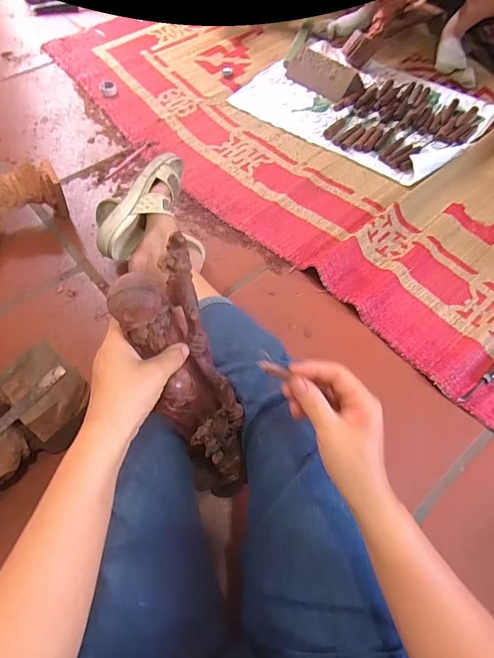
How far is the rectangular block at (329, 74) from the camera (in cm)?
117.5
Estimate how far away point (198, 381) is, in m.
0.41
